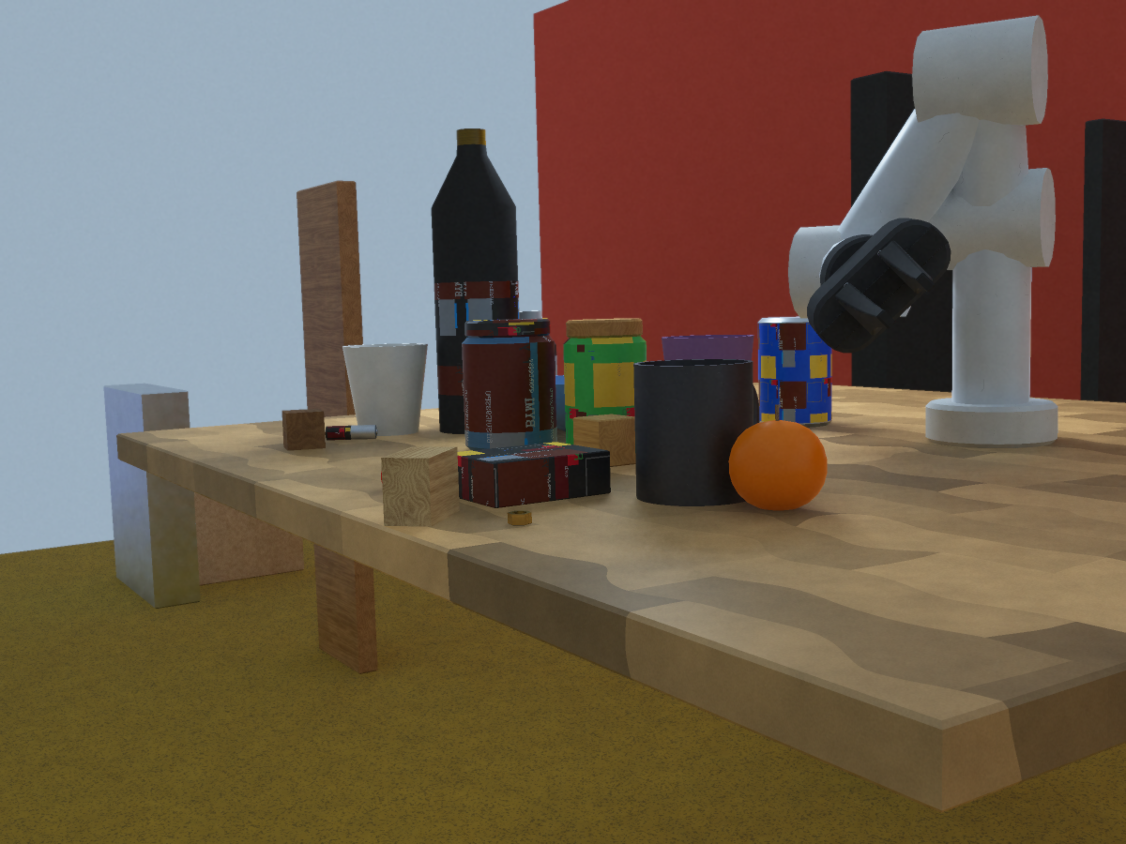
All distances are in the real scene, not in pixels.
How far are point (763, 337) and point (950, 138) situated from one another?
11.76 inches

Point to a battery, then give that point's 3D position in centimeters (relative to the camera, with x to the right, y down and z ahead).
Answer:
[351, 432], at (-21.2, 1.1, 118.8)

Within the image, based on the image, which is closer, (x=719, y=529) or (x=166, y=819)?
(x=719, y=529)

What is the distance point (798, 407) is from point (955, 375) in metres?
0.185

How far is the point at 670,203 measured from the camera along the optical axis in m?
5.491

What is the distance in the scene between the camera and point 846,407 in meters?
1.387

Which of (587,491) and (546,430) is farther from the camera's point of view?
(546,430)

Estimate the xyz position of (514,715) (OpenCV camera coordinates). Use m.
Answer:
(-0.116, 0.703, 2.841)

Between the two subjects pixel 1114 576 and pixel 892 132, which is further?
pixel 892 132

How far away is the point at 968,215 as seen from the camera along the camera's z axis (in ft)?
3.262

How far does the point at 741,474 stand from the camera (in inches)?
28.36

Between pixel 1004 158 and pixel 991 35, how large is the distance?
0.098m

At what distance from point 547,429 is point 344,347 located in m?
0.282

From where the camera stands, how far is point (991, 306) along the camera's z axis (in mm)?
1002

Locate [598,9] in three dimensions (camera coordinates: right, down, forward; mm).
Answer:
(173, -2023, 5814)

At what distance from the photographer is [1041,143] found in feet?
12.925

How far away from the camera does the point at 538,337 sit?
3.420 feet

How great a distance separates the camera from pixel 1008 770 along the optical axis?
15.19 inches
